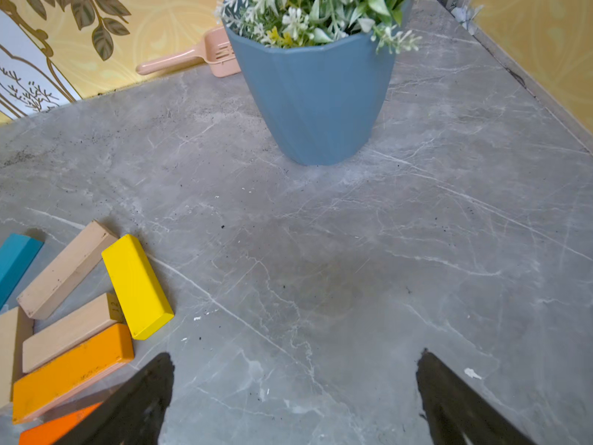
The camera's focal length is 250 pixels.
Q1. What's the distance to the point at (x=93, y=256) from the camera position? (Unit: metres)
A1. 0.241

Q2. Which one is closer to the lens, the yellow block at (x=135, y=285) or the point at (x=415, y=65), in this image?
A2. yellow block at (x=135, y=285)

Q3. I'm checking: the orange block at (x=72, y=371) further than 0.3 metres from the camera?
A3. nope

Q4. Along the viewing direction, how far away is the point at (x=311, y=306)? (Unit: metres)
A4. 0.209

